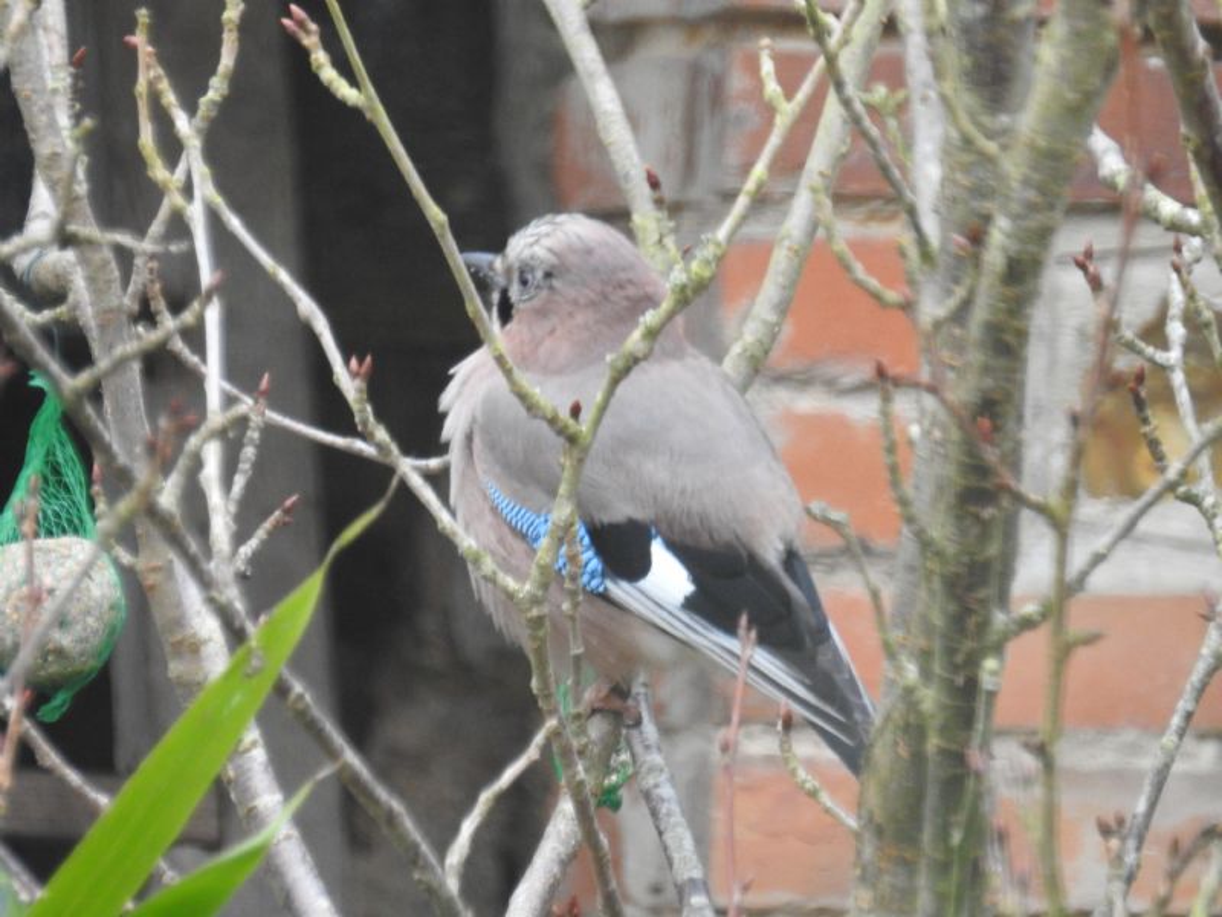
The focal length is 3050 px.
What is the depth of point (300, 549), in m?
1.55
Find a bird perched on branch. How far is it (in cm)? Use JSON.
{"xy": [639, 480], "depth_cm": 135.0}
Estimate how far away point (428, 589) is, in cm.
155.5
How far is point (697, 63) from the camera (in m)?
1.33
